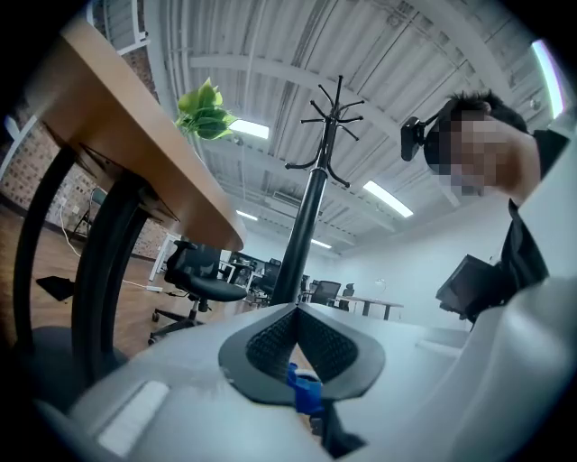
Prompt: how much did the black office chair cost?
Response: can't tell from the photo

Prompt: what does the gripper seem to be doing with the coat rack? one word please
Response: grasping

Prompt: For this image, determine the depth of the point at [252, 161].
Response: About 2.5 meters.

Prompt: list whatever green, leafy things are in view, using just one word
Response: plant

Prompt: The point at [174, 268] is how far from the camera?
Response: About 0.7 meters.

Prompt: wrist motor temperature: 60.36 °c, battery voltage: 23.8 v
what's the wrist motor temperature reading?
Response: the wrist motor temperature is 60.36 °c.

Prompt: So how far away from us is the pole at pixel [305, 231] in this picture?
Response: About 0.3 meters.

